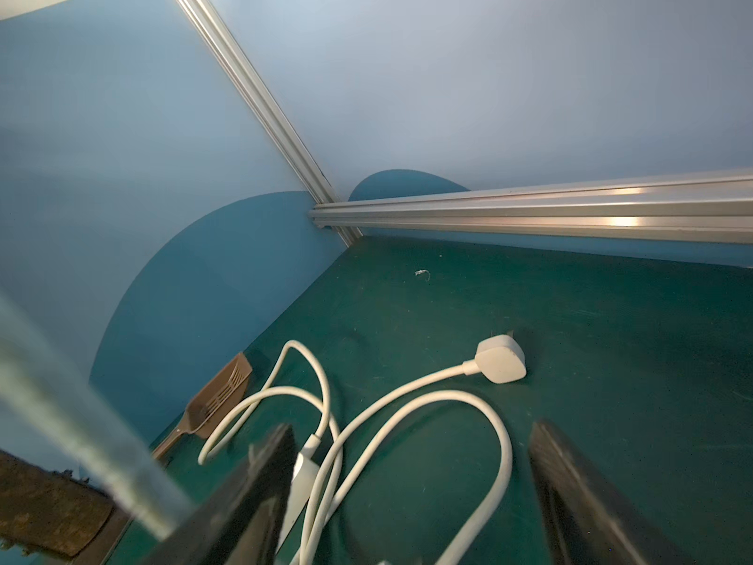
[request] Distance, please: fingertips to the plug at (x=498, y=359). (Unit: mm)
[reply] 177
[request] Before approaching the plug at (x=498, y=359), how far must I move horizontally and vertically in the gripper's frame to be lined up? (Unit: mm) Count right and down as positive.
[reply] [73, 89]
